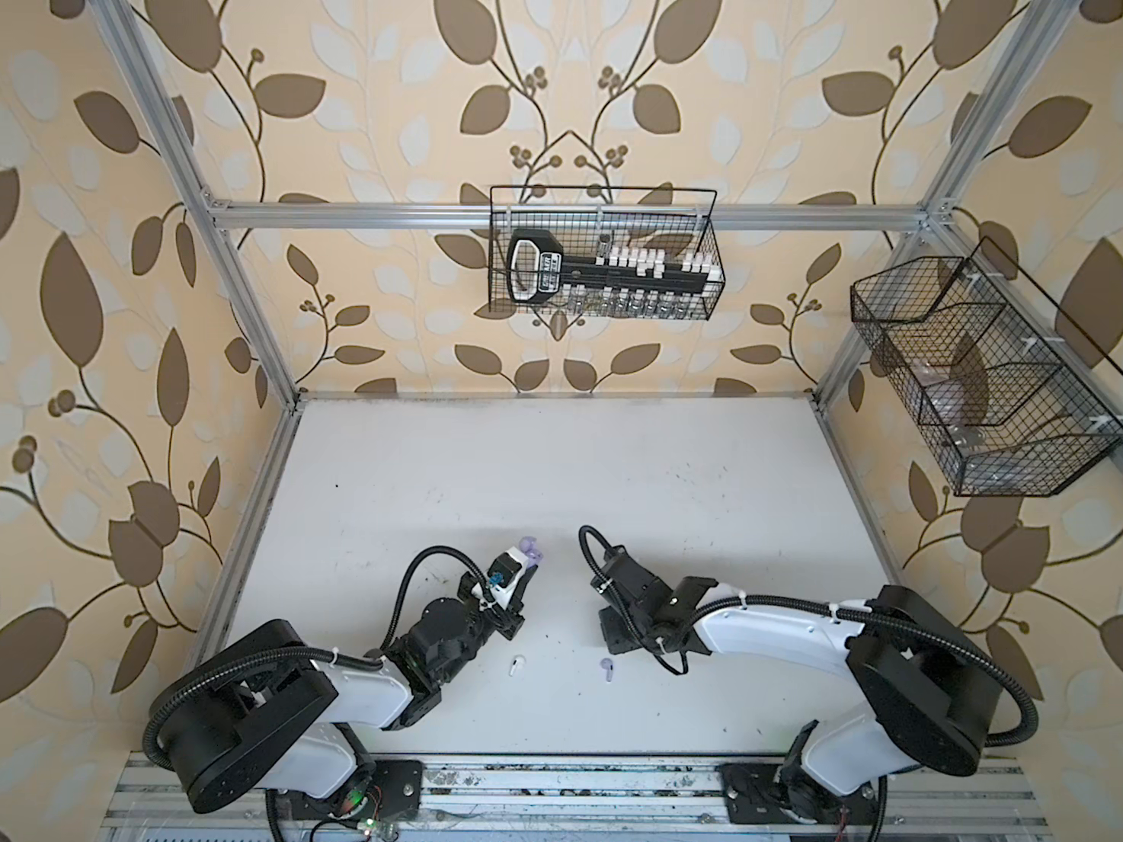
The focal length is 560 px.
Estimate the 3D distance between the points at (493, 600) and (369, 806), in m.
0.327
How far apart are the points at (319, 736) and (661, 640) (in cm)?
38.9
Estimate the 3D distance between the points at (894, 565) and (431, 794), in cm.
87.9
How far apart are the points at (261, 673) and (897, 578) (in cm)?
103.2
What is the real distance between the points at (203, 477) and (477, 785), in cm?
66.8
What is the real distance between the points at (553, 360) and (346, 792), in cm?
84.7
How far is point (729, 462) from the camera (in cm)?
111.1
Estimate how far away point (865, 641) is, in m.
0.463
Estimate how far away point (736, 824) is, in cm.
73.3
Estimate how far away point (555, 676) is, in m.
0.855
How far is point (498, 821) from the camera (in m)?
0.733
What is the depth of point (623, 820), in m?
0.740
